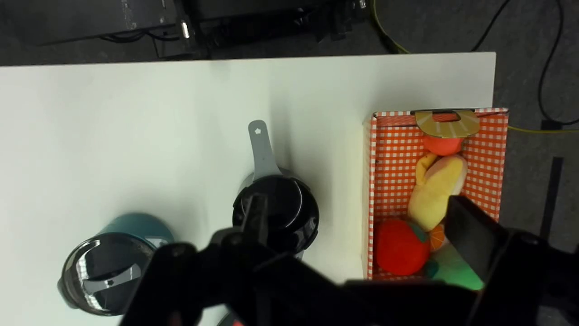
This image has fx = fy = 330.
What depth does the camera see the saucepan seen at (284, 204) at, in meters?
~0.422 m
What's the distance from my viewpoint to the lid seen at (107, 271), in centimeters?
~41.7 cm
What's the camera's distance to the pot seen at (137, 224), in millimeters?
~455 mm
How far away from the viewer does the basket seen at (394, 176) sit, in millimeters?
~528 mm
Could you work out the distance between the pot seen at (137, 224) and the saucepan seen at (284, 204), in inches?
~8.1 in
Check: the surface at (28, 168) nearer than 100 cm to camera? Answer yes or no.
Yes
